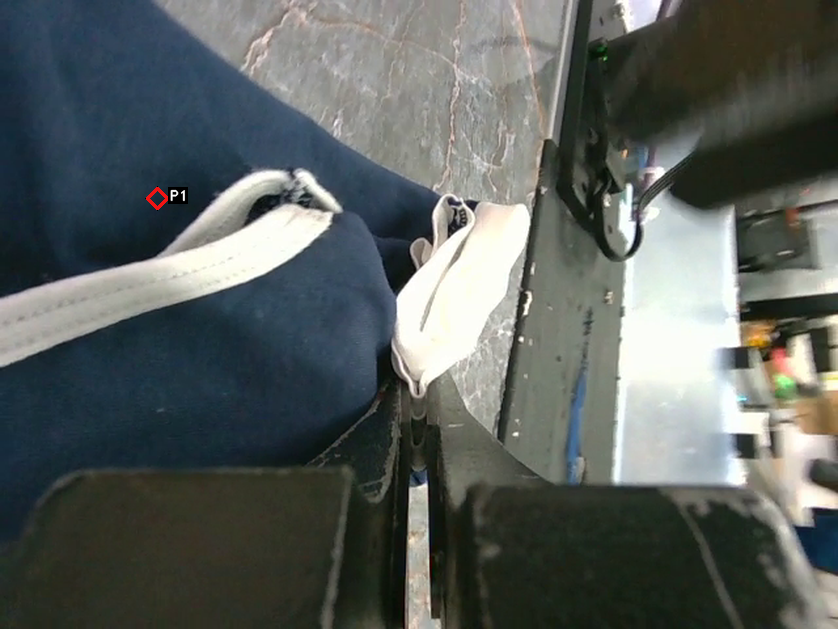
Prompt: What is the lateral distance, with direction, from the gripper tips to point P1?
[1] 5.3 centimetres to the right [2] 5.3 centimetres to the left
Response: [2]

